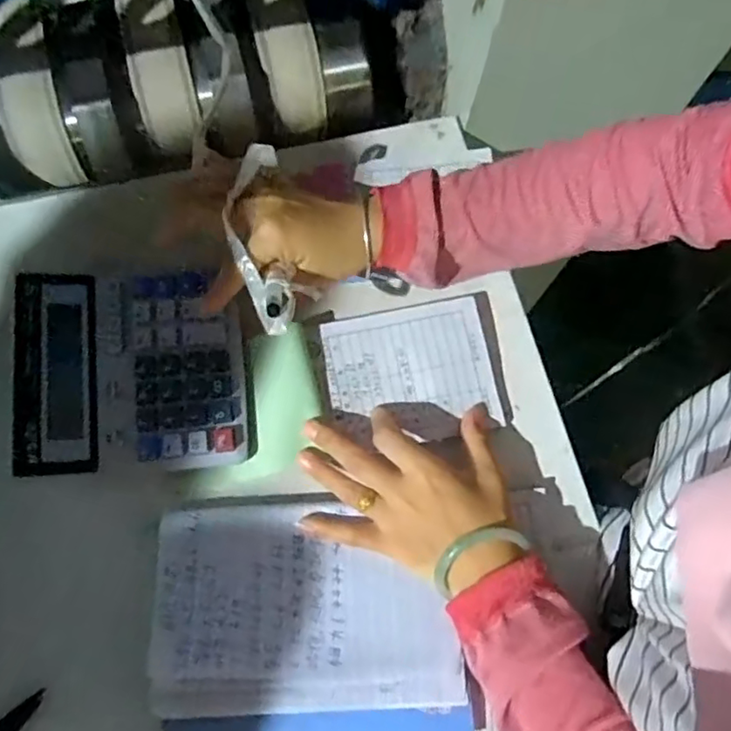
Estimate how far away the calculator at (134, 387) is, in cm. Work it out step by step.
Opposite edges: (12, 373), (250, 373)
Physical size ≈ 17.6 cm
Size in pixels = 250 - 12 = 238 px
Focal length ≈ 590 px
Distance from the camera = focal length × physical size / size in pixels = 590 × 17.6 / 238 = 43.6 cm
